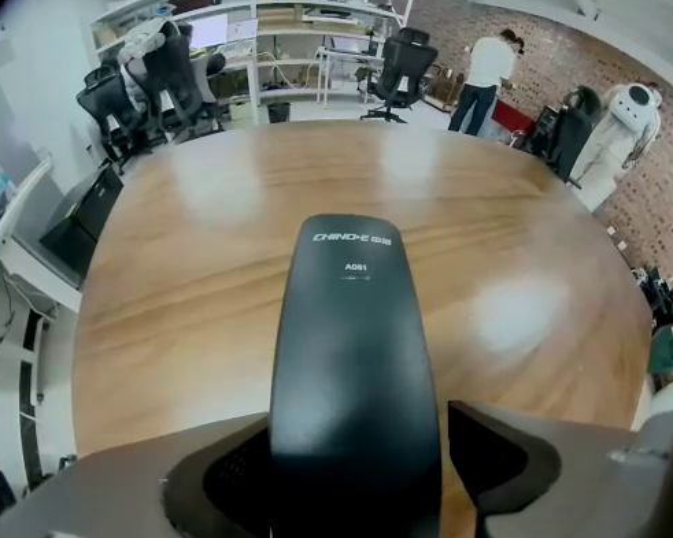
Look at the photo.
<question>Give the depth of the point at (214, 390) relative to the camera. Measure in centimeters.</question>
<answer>The camera is 8.9 centimeters from the point at (214, 390).</answer>
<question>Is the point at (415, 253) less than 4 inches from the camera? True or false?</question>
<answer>false</answer>
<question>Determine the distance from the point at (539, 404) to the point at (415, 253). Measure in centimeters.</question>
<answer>It's about 14.6 centimeters.</answer>
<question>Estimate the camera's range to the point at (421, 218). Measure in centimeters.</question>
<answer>That's 17.4 centimeters.</answer>
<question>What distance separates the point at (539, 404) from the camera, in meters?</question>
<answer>Roughly 0.084 meters from the viewpoint.</answer>
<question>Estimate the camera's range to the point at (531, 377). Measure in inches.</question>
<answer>The camera is 3.8 inches from the point at (531, 377).</answer>
